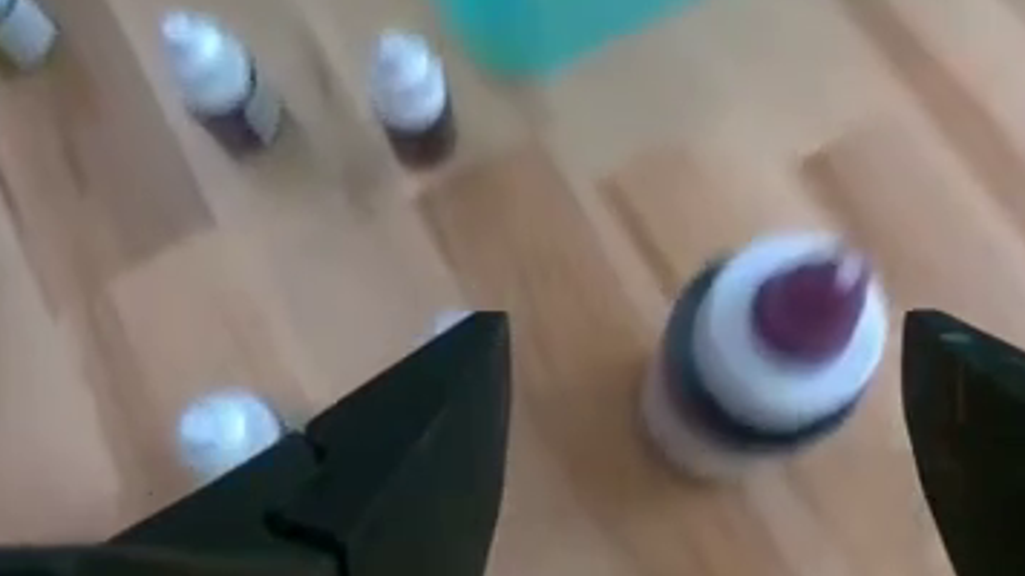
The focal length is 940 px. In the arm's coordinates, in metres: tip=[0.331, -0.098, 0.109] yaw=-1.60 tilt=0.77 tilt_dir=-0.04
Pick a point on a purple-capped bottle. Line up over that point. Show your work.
Purple-capped bottle: at (764, 352)
Where the gripper would land: (690, 413)
Error right in the picture ≈ 0.009 m
Error up in the picture ≈ 0.004 m
Picture right, in the arm's axes = (cos(yaw), sin(yaw)) = (cos(-1.60), sin(-1.60)) = (-0.029, -1.000)
Picture up, in the arm's axes = (-sin(yaw), cos(yaw)) = (1.000, -0.029)
Move = error right × picture right + error up × picture up = 0.009 × (-0.029, -1.000) + 0.004 × (1.000, -0.029) = (0.004, -0.009) m
Goal = tip + move = (0.331, -0.098) + (0.004, -0.009) = (0.335, -0.107) m
Distance to move = √(0.004² + (-0.009)²) = 0.010 m
Lined up before moving (within 0.02 m)? 0.010 < 0.02, so yes
